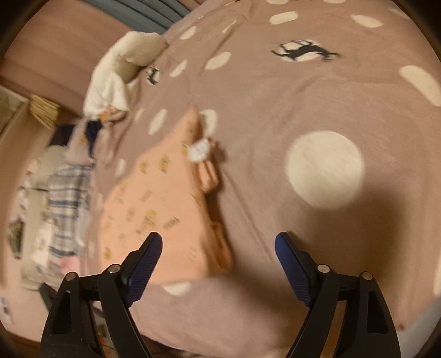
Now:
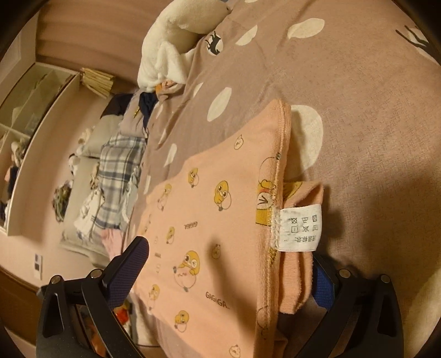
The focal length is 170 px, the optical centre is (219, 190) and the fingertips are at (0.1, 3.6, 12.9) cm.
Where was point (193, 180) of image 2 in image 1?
[144, 167]
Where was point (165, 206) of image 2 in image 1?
[124, 198]
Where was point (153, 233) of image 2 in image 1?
[116, 225]
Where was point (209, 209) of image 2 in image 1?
[159, 177]
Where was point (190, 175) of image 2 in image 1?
[141, 168]
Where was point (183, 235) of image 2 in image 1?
[141, 207]
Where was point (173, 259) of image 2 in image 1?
[135, 228]
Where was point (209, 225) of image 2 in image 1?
[160, 186]
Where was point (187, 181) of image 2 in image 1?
[139, 172]
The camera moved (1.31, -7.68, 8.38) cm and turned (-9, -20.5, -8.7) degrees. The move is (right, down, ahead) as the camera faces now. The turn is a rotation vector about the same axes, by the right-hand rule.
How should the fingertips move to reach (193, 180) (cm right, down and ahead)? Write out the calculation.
Same point in image 1: (144, 167)
Lens distortion: small
Corrected for the turn = (144, 167) rotated by (9, 20.5, 8.7) degrees = (214, 136)
Shift in y = 136 - 180 = -44 px
Pixels from centre = 136 - 190 = -54 px
Depth = (focal length * move down - pixels from centre * move ahead) / shift = (170 * (-7.68) - (-54) * 8.38) / (-44) = (-1305.6 - (-452.52)) / (-44) = -853.08 / (-44) = 19.4 cm
Right of the camera = (x - centre x) * depth / focal length = (193 - 219) * 19.4 / 170 = -3.0 cm
Down from the camera = (y - centre y) * depth / focal length = (180 - 190) * 19.4 / 170 = -1.1 cm
Offset = (right, down, depth) - fingertips = (-3.0, -1.1, 19.4) - (0.1, 3.6, 12.9) = (-3.1, -4.7, 6.5) cm
Between the fingers? no
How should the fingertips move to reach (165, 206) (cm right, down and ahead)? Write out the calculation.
Same point in image 1: (124, 198)
Lens distortion: large, but it has little effect on this depth
Corrected for the turn = (124, 198) rotated by (9, 20.5, 8.7) degrees = (194, 163)
Shift in y = 163 - 206 = -43 px
Pixels from centre = 163 - 190 = -27 px
Depth = (focal length * move down - pixels from centre * move ahead) / shift = (170 * (-7.68) - (-27) * 8.38) / (-43) = (-1305.6 - (-226.26)) / (-43) = -1079.34 / (-43) = 25.1 cm
Right of the camera ~ -8.2 cm
Down from the camera ~ 2.6 cm
Offset = (right, down, depth) - fingertips = (-8.2, 2.6, 25.1) - (0.1, 3.6, 12.9) = (-8.3, -1.0, 12.2) cm
Between the fingers? no
